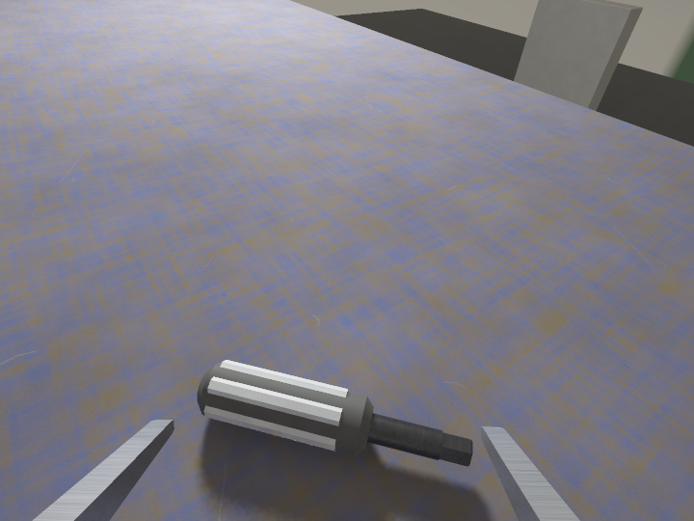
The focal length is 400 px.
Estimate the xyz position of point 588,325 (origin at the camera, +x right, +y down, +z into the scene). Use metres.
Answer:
(0.117, 0.031, 0.195)

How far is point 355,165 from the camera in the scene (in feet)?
0.99

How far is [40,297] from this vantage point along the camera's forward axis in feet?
0.63

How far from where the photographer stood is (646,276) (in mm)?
224

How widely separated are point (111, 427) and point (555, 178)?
313mm

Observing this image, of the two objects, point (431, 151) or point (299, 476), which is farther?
point (431, 151)

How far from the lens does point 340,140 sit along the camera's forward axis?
1.096 feet

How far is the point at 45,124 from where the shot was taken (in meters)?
0.33

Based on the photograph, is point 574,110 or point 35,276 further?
point 574,110

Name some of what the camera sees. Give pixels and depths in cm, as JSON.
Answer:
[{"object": "screwdriver", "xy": [316, 414], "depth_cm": 13.3}]

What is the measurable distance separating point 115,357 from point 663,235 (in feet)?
1.03

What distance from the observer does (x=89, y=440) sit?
0.468 ft

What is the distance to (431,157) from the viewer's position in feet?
1.05

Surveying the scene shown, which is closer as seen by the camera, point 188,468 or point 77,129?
point 188,468

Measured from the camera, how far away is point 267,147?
31.8 centimetres

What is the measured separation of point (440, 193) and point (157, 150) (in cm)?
21.3

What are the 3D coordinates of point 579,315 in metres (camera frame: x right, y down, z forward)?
(0.115, 0.027, 0.199)

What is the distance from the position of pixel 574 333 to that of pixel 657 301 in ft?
0.19
